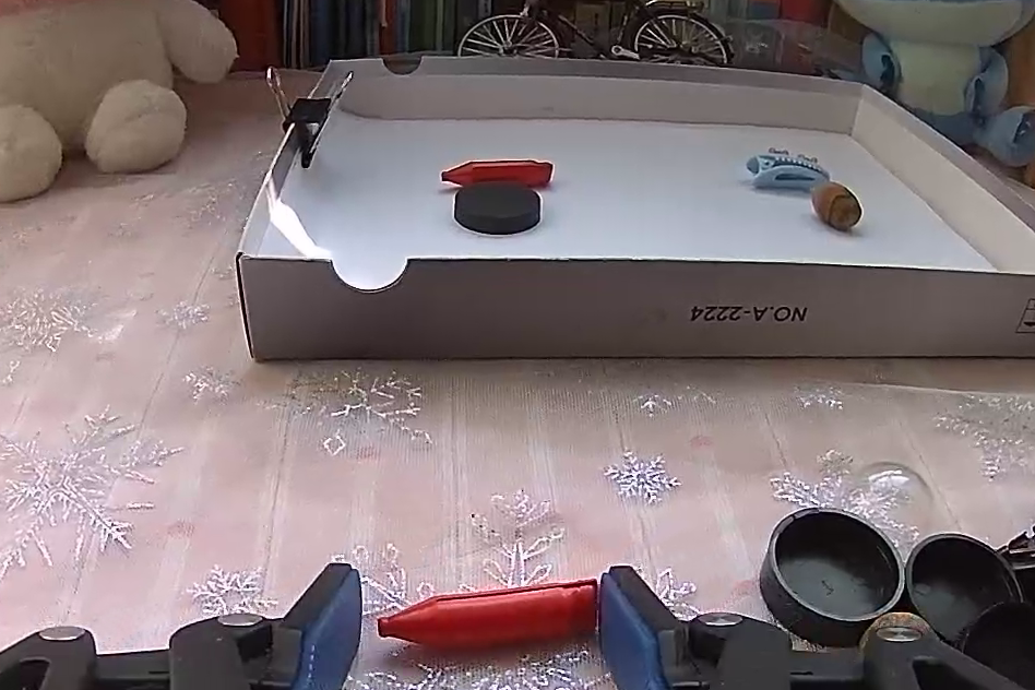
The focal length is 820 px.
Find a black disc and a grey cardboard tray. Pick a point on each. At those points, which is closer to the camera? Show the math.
Black disc: pixel (492, 207), depth: about 30.3 cm
Grey cardboard tray: pixel (936, 271), depth: about 22.6 cm
Depths: 22.6 < 30.3
Answer: grey cardboard tray
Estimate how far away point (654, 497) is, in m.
0.200
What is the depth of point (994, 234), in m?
0.303
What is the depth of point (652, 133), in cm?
39.8
